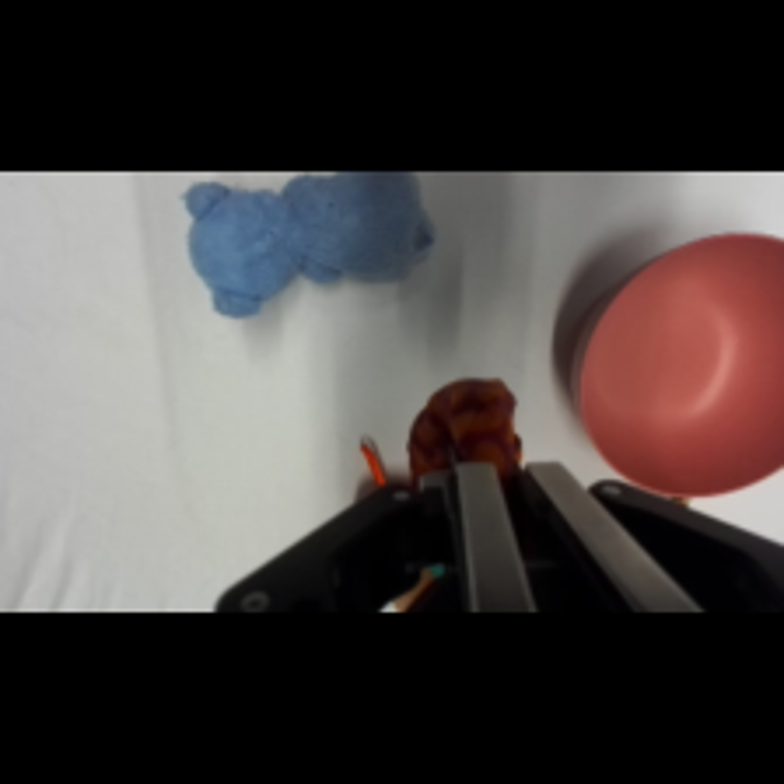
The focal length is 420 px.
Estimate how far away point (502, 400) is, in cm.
14.4
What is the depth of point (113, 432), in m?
0.350
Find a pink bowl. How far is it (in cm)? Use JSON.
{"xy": [680, 390], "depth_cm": 32.6}
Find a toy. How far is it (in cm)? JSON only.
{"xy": [246, 246], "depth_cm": 24.8}
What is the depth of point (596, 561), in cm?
7.9
